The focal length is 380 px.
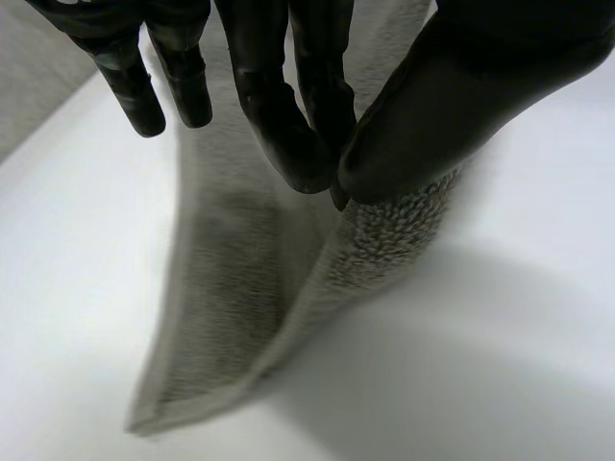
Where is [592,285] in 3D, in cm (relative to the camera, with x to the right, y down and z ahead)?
(8.7, 1.6, 11.5)

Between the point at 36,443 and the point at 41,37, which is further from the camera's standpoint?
the point at 41,37

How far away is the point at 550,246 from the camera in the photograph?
0.126 meters

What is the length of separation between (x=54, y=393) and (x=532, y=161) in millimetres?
244

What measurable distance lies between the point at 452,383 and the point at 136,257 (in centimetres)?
18.6

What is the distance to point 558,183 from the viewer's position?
13.7 centimetres

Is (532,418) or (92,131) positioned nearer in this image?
(532,418)

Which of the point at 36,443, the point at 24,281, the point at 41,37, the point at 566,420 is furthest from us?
the point at 41,37

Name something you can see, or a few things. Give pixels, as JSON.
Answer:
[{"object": "cloth", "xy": [384, 250]}]

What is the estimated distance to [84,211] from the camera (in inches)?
11.84

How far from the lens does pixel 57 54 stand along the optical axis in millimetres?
583

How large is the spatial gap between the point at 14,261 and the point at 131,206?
0.131 meters

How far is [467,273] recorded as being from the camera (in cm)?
13.3

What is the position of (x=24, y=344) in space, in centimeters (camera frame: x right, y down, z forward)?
(-17.3, 6.7, 22.7)

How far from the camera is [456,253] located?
5.46 inches

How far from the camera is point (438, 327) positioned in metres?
0.128

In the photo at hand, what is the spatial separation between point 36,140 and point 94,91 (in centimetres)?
10.7

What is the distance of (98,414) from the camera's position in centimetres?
16.7
